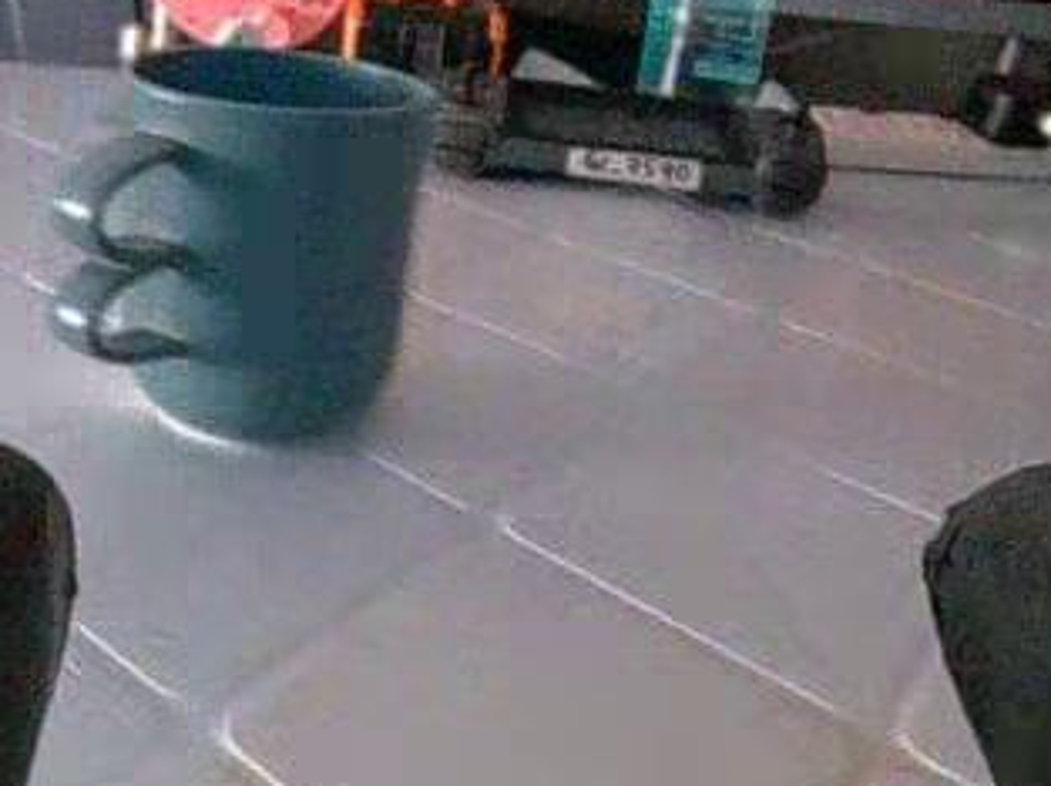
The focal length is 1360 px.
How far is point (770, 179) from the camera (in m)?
0.63
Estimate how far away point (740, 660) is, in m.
0.30
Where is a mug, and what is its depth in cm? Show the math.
Pixel: (273, 166)
Opposite edges: (51, 205), (405, 270)
Size in the image = √((405 - 51)² + (270 - 205)²) = 360 px
Actual size ≈ 8.7 cm
Depth = focal length × actual size / size in the image = 1360 × 8.7 / 360 = 32.9 cm
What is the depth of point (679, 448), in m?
0.39
